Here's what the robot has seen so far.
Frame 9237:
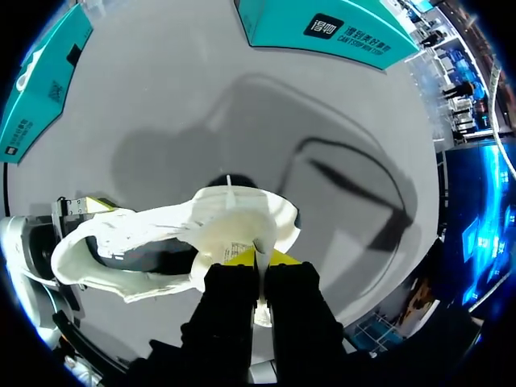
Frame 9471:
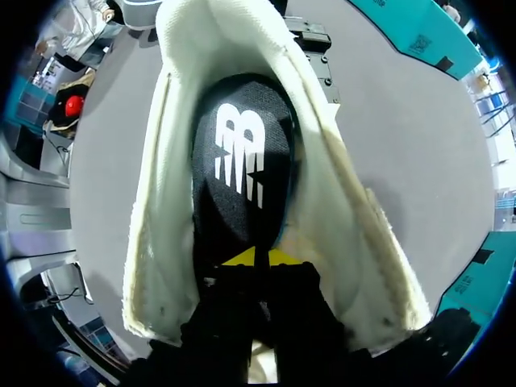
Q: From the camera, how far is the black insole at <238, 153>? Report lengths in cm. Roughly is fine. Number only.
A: 10
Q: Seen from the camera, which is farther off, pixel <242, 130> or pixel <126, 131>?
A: pixel <126, 131>
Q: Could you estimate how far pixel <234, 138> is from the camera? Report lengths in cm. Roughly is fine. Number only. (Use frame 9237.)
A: 21
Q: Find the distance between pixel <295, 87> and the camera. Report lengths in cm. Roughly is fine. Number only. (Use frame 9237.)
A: 23
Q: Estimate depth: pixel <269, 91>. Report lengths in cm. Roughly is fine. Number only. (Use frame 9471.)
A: 10
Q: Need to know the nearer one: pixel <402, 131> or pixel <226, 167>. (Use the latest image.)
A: pixel <226, 167>
